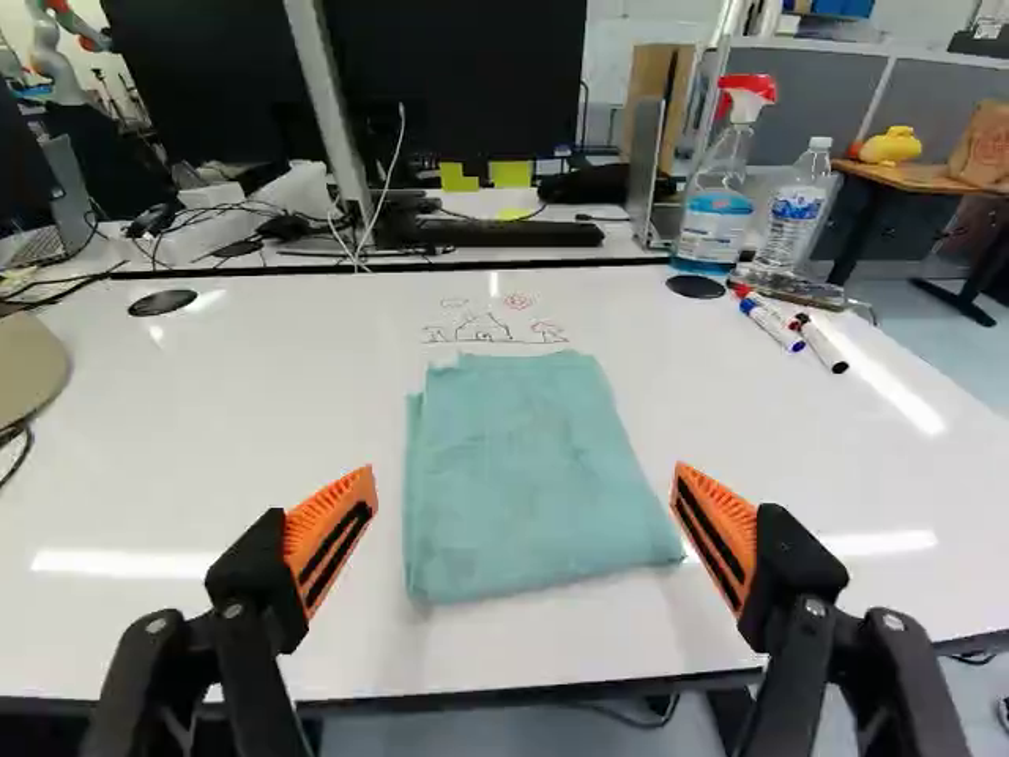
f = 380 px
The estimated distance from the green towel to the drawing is 26.4 cm.
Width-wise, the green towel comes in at 19.3 cm.
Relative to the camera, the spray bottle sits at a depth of 57.6 cm.
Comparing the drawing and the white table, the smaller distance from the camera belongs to the white table.
